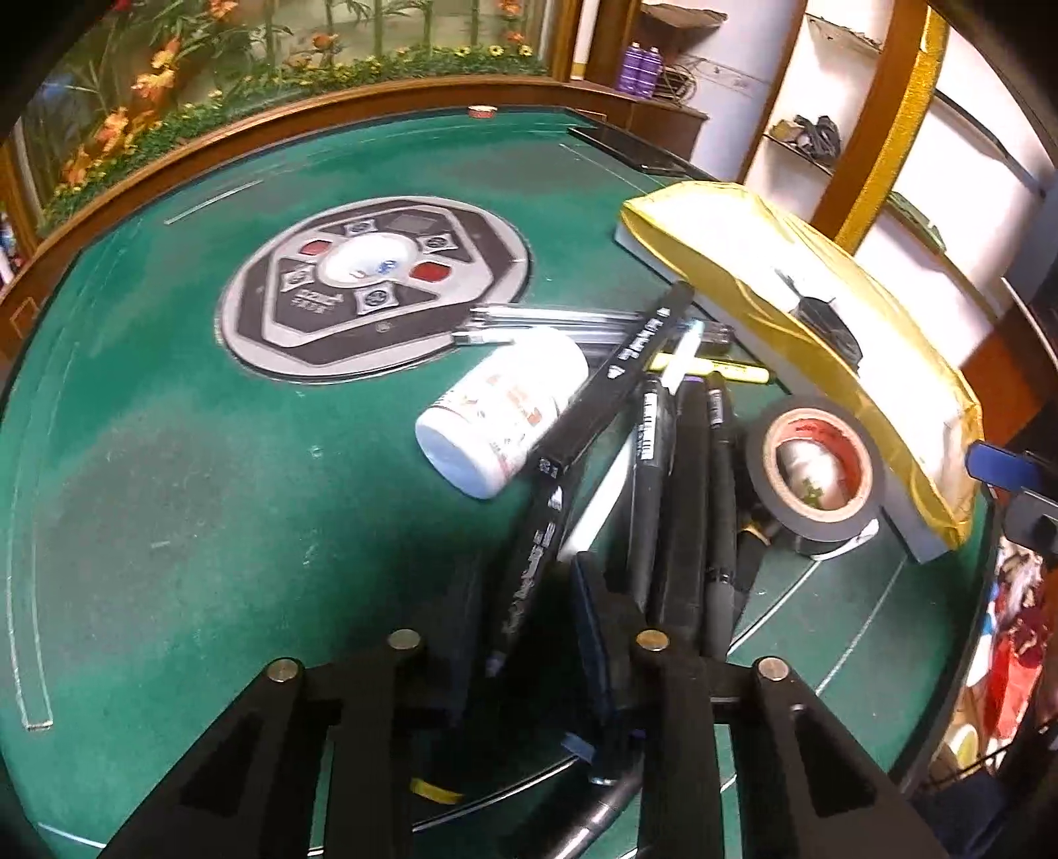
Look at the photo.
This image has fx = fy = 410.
Question: What length does the bottle at pixel (479, 433) have? Give it in cm. Reply in plain English.
Answer: Around 6.8 centimetres long.

Question: open gripper how much for the bottle at pixel (479, 433)? Give it in cm. Reply in plain English.
Answer: Roughly 3.2 centimetres.

Question: What is the distance between the tape roll at pixel (813, 463) and the black marker at pixel (537, 544), measured point to point? Give it in cm. Reply in plain English.
Answer: Around 11.0 centimetres.

